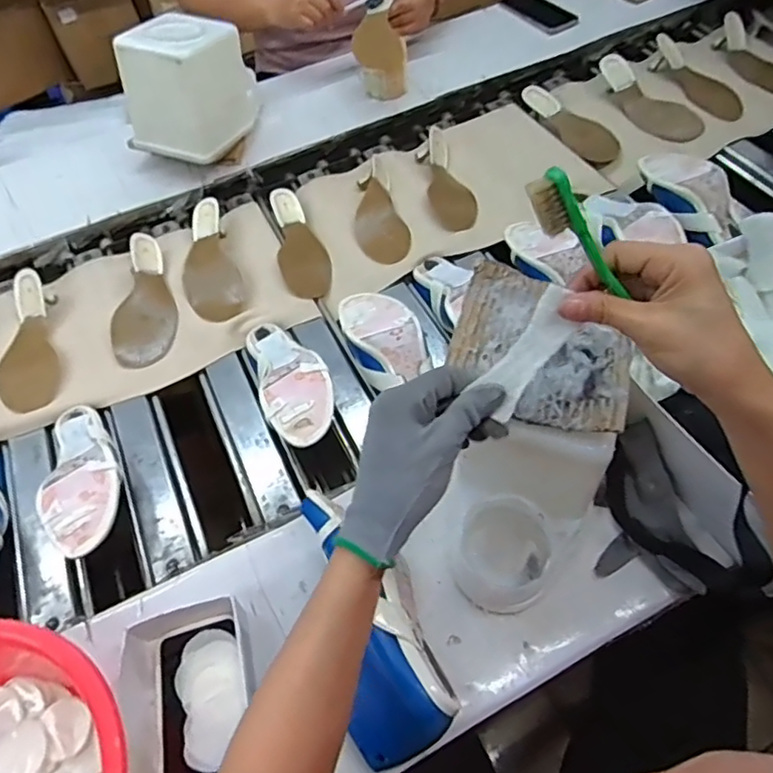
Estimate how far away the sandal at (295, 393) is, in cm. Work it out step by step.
Edges: (267, 323), (306, 447)
Real size ≈ 16.4 cm
Size in pixels = √((306 − 267)² + (447 − 323)²) = 130 px
Focal length ≈ 590 px
Distance = focal length × real size ÷ size in pixels = 590 × 16.4 ÷ 130 = 74.4 cm
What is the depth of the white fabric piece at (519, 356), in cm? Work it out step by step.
Edges: (551, 283), (465, 391)
Real size ≈ 8.7 cm
Size in pixels = √((551 − 465)² + (391 − 283)²) = 138 px
Distance = focal length × real size ÷ size in pixels = 590 × 8.7 ÷ 138 = 37.2 cm
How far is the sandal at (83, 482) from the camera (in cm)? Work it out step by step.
Edges: (99, 414), (62, 555)
Real size ≈ 16.9 cm
Size in pixels = √((99 − 62)² + (555 − 414)²) = 146 px
Distance = focal length × real size ÷ size in pixels = 590 × 16.9 ÷ 146 = 68.3 cm
